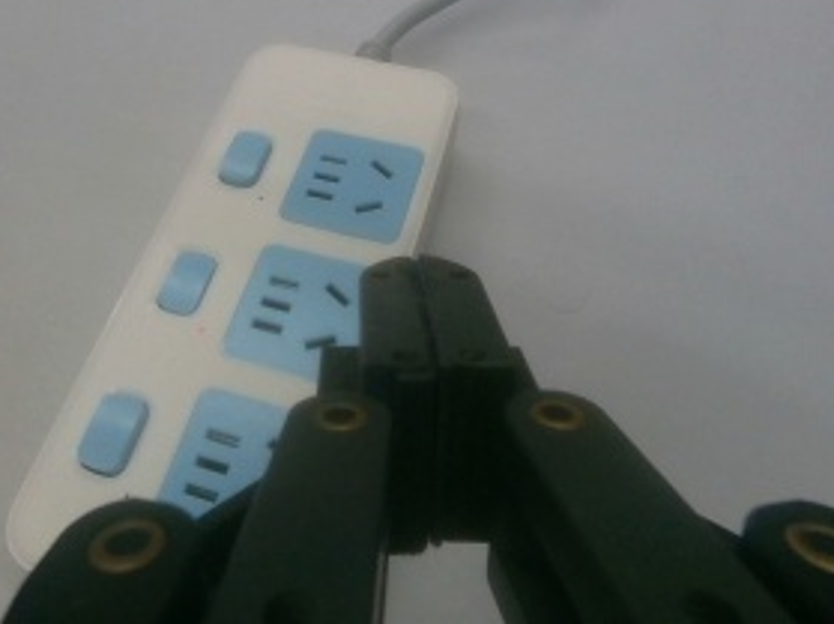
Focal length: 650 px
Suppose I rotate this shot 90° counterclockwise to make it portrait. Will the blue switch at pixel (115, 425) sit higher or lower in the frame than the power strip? lower
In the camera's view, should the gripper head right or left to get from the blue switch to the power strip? right
